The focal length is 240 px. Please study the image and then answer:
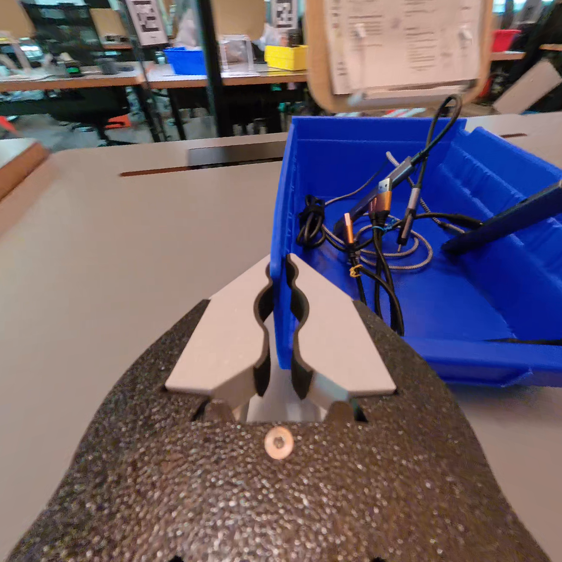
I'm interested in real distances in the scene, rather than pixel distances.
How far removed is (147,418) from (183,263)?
0.226m

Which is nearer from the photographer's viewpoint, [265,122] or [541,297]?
[541,297]

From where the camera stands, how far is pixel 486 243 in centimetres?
22.8

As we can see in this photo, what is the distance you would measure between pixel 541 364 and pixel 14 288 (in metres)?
0.421

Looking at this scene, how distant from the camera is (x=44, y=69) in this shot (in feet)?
4.429

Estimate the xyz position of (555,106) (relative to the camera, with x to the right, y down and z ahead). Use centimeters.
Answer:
(275.1, -174.4, 235.9)

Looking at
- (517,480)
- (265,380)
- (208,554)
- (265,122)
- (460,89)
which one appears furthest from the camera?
(265,122)

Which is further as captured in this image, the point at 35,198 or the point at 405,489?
the point at 35,198

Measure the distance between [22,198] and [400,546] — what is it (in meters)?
0.558

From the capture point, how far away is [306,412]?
0.529 feet

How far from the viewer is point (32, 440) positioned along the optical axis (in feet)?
0.492

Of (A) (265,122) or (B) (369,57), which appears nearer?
(B) (369,57)

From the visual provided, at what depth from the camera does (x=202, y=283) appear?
0.243 m

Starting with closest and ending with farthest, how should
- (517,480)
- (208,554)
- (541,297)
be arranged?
(208,554)
(517,480)
(541,297)

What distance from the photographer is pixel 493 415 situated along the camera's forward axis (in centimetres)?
15.9

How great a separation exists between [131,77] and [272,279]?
1.679 m

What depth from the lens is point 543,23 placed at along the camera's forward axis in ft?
7.708

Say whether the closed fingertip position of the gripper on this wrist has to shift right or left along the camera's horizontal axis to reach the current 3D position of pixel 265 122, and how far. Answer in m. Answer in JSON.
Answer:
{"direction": "left", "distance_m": 0.122}

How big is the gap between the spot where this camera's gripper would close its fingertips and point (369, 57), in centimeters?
41.6

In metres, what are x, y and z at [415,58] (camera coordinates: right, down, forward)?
(0.218, -0.361, 0.382)

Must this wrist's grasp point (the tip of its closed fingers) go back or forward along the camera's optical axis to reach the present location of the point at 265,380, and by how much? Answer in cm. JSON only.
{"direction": "back", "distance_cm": 7.5}

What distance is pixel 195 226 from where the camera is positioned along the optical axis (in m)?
0.313

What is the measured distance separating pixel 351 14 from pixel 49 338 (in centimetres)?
55.0

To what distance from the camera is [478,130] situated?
0.257 m

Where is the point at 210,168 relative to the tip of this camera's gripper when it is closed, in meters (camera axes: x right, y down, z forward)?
(-0.132, -0.194, 0.286)

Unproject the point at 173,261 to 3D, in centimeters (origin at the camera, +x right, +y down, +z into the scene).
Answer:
(-12.1, -2.2, 26.6)

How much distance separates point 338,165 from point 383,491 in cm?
35.4
